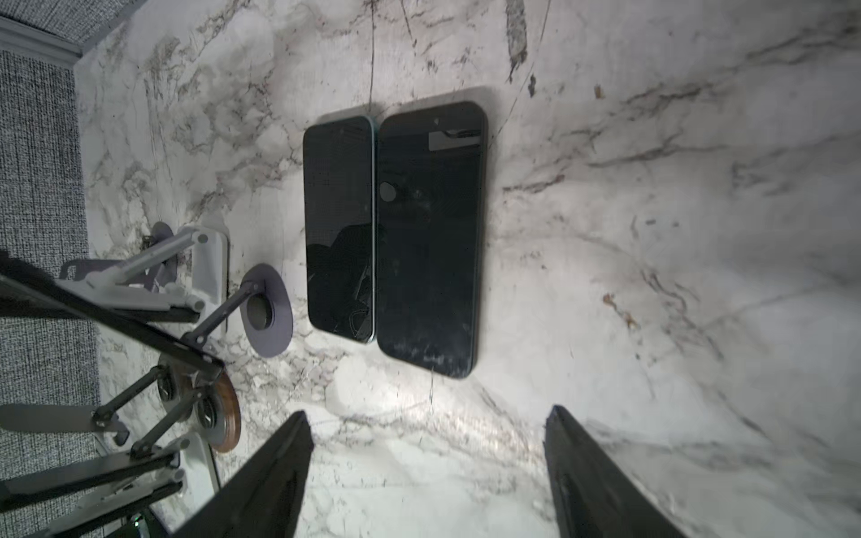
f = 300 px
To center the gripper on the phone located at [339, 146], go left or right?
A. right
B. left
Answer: B. left
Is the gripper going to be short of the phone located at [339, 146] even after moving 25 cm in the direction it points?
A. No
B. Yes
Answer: A. No
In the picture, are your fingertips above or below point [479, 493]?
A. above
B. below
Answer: A. above
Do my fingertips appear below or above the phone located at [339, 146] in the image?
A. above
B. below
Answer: B. below
